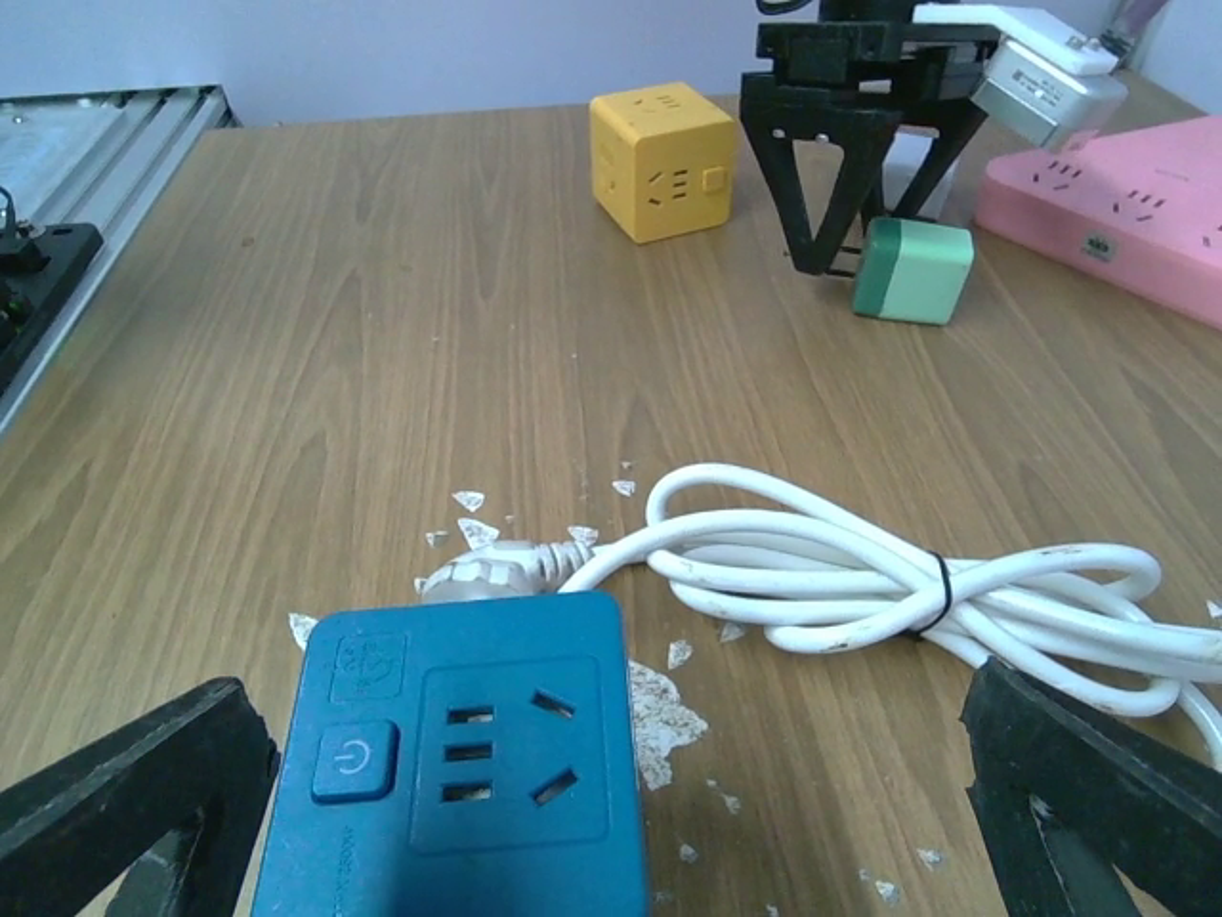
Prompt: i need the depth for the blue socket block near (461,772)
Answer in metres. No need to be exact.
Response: 0.12 m

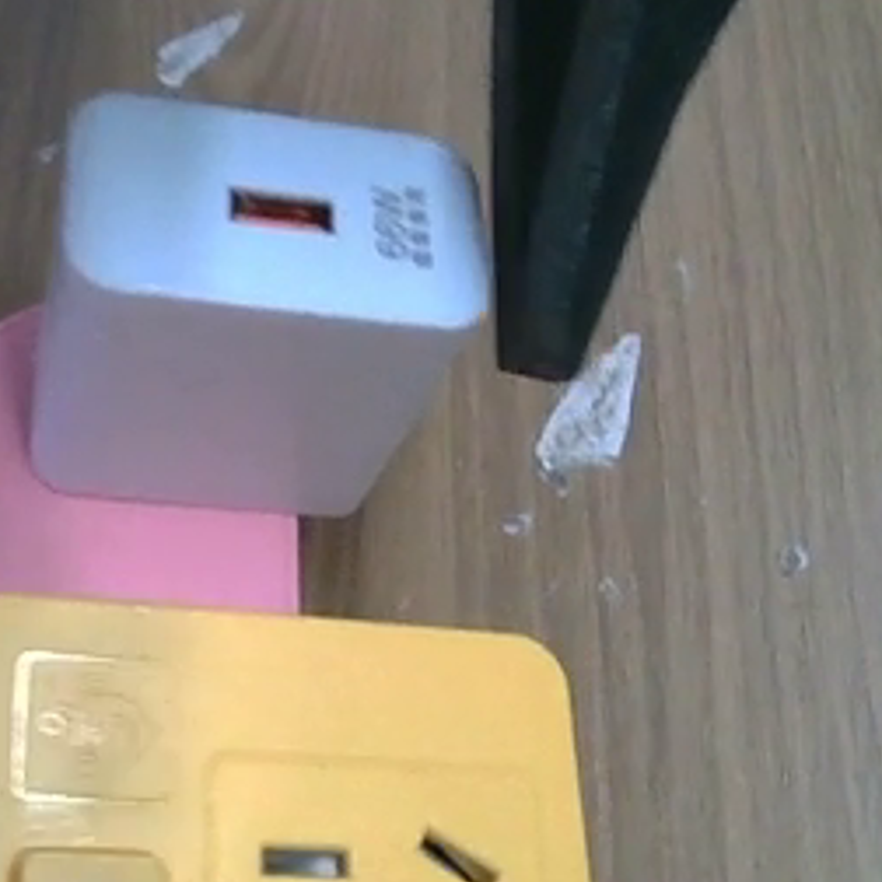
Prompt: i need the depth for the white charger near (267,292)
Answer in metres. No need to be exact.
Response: 0.15 m

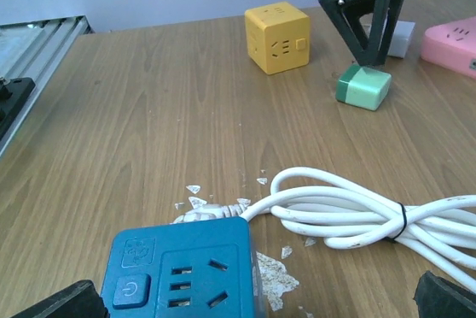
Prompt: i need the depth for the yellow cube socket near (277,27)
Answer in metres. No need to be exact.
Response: 0.37 m

